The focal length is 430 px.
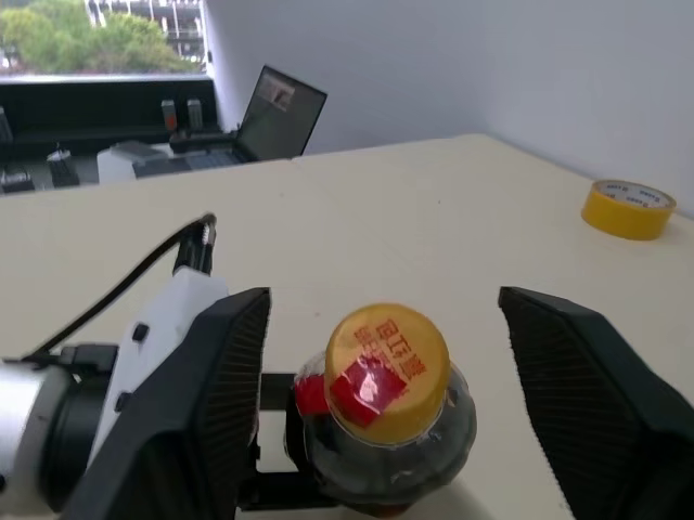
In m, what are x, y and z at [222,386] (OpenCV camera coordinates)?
(-0.019, 0.020, 0.068)

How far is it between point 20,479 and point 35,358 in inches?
1.78

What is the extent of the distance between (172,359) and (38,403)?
0.357ft

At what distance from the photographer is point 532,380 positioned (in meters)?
0.088

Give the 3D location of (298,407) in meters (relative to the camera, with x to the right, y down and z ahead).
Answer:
(-0.014, 0.049, 0.141)

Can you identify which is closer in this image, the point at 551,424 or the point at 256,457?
the point at 551,424

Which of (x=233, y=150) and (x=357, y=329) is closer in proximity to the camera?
(x=357, y=329)

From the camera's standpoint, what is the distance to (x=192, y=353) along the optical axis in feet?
0.229

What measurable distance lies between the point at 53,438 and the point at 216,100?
1.561 m

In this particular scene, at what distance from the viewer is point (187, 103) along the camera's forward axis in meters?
1.497

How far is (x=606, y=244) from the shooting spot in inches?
18.21

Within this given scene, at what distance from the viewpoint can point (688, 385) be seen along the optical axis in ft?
0.974

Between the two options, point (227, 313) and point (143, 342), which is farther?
point (143, 342)

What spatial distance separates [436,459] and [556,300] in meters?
0.069

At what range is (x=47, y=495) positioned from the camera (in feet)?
0.475

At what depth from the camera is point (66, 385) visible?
15.6 cm

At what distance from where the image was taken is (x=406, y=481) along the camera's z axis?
130 mm

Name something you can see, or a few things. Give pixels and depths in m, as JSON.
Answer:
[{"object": "bottle", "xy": [383, 407], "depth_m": 0.100}]
